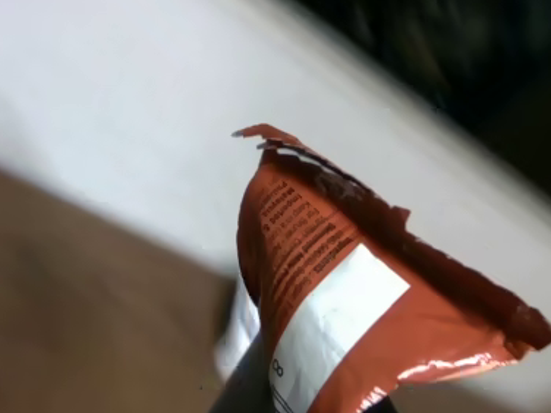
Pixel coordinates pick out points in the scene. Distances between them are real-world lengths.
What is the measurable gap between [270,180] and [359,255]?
0.080ft

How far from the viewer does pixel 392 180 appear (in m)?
0.662

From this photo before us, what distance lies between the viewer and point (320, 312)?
2.77 inches

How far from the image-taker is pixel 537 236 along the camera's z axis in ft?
2.489

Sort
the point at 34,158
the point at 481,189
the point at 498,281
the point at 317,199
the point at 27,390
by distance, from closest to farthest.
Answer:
1. the point at 317,199
2. the point at 27,390
3. the point at 34,158
4. the point at 481,189
5. the point at 498,281

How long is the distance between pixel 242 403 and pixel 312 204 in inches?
1.27

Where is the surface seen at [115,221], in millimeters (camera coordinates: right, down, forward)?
(-223, 21, 678)

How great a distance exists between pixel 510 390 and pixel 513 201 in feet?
1.841

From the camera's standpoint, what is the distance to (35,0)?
48.1 cm

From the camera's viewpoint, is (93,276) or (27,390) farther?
(93,276)

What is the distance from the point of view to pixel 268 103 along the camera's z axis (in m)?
0.567

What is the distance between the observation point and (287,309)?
73 mm

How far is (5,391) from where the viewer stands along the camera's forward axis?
0.480 m

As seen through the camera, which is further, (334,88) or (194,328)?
(194,328)

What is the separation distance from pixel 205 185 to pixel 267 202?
22.79 inches

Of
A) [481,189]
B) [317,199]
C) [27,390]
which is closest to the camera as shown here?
[317,199]

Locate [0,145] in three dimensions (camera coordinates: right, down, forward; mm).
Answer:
(-342, -76, 605)

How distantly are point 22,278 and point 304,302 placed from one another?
565mm

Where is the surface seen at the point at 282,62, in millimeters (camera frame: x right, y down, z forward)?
(8, -163, 532)

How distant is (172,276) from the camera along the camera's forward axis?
682mm

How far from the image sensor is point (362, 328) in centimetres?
6.7

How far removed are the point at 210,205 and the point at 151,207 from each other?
0.083 metres

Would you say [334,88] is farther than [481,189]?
No
